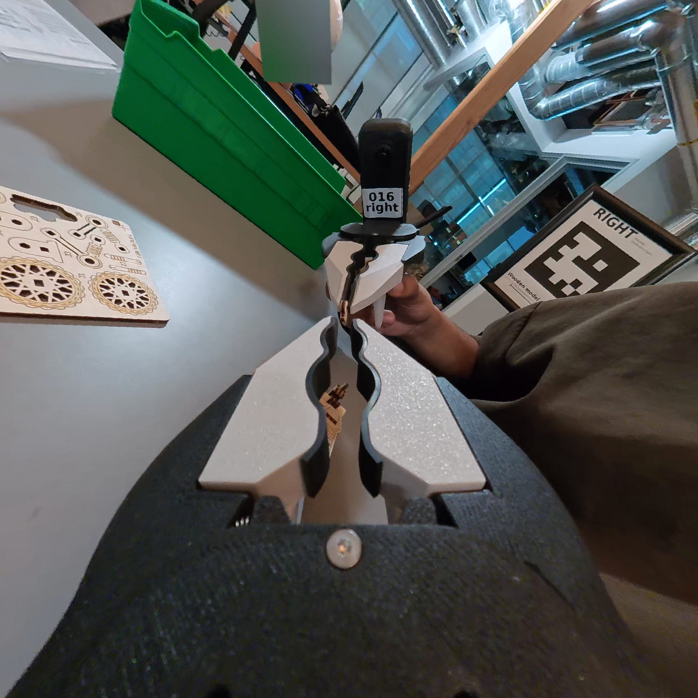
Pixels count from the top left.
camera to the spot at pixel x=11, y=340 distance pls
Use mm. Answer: 124 millimeters
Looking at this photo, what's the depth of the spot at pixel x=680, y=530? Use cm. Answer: 18.1 centimeters
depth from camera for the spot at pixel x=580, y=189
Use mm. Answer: 3426 millimeters
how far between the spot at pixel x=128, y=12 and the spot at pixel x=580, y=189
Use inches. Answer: 175.9 inches
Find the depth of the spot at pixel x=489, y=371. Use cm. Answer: 38.1 centimeters
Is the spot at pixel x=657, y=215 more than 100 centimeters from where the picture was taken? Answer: yes
